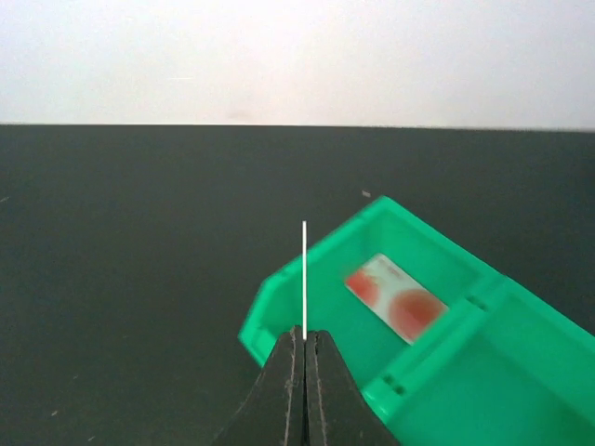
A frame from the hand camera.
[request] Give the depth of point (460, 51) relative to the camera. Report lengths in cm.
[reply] 44.1cm.
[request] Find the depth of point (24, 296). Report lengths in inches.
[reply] 16.2in.
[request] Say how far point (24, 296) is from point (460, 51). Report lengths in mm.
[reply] 592mm.
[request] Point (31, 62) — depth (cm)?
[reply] 55.5cm.
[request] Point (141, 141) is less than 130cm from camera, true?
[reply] Yes.
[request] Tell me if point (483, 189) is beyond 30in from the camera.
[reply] No.
